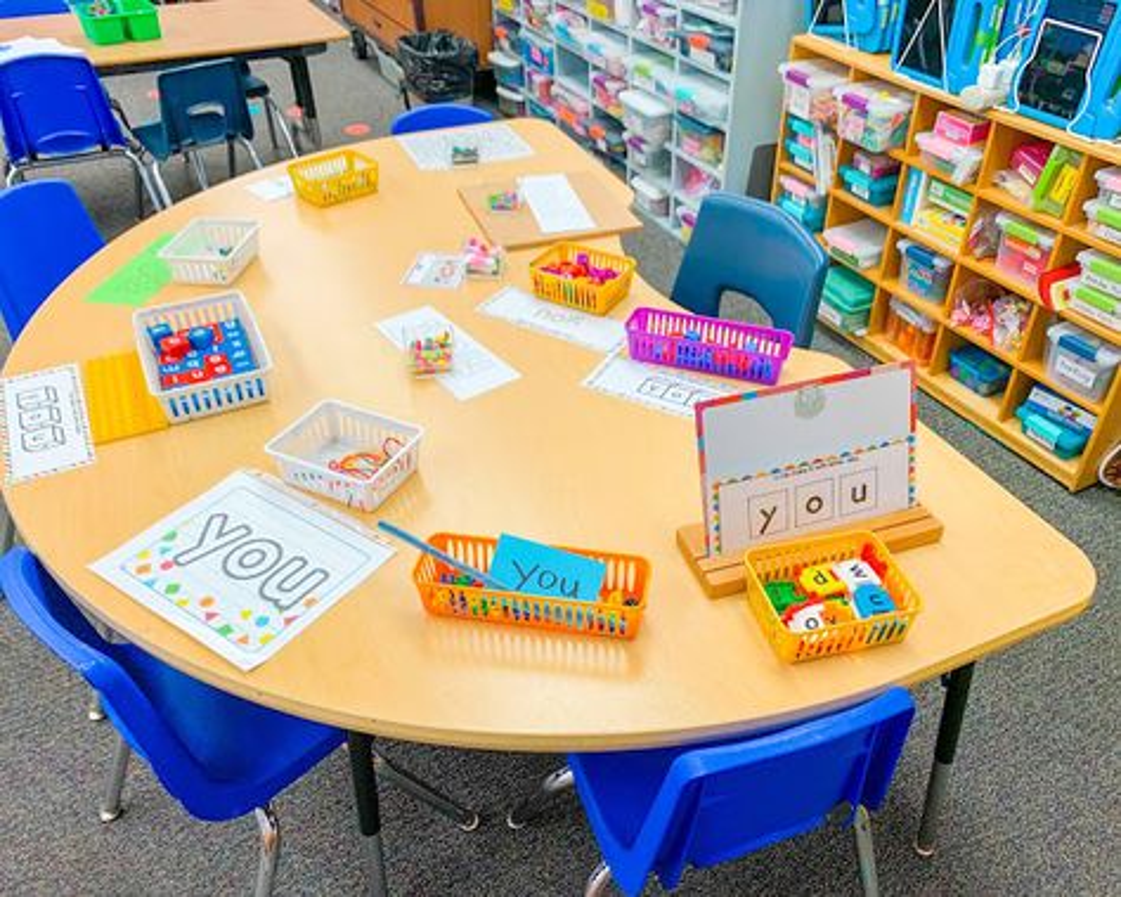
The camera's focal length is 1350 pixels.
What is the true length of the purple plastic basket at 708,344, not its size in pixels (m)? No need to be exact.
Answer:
Physically, the purple plastic basket at 708,344 is about 0.2 m in length.
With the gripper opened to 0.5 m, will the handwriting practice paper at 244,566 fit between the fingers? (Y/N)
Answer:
Y.
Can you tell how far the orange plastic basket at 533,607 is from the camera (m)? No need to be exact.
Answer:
The distance between the camera and the orange plastic basket at 533,607 comes out to 1.5 m.
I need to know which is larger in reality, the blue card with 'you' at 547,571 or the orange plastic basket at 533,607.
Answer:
Measured along its longest side, the larger of the blue card with 'you' at 547,571 and the orange plastic basket at 533,607 is the orange plastic basket.
